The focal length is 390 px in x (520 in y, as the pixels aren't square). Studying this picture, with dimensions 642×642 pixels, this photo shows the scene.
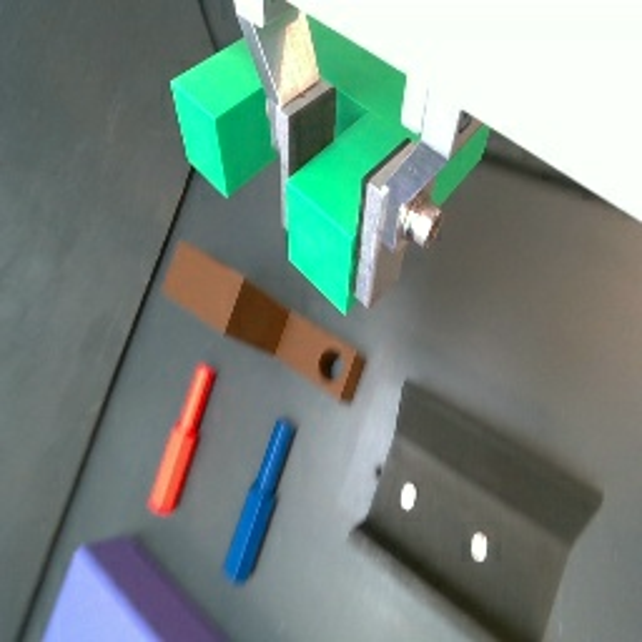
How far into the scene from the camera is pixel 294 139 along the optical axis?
0.459 ft

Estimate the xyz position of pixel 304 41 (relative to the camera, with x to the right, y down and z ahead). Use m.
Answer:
(-0.003, -0.071, 0.132)

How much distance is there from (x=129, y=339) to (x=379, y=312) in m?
0.263

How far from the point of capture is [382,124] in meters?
0.157

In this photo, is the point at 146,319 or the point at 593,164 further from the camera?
the point at 146,319

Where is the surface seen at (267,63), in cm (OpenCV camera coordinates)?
(-1.5, -6.2, 12.5)

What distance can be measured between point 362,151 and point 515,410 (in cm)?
19.7

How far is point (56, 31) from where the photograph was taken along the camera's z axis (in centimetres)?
34.2

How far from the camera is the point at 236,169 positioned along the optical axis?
17.9 centimetres

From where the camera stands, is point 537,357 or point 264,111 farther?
point 537,357

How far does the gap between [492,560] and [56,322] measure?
0.399 m

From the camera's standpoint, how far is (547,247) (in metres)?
0.281

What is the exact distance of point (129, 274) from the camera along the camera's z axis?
1.289 feet

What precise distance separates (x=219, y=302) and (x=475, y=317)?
185 mm

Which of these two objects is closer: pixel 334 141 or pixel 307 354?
pixel 334 141

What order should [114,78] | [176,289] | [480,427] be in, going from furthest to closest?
[114,78] > [176,289] > [480,427]

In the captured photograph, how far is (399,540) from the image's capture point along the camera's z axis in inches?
10.98

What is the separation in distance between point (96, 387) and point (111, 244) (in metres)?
0.109

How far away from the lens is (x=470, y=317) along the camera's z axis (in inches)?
11.50

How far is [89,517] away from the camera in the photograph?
389mm

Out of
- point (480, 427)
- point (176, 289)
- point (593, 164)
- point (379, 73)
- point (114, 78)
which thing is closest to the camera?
point (593, 164)

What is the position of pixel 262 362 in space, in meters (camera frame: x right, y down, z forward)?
(-0.045, 0.026, 0.348)

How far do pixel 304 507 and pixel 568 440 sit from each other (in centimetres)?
19.2
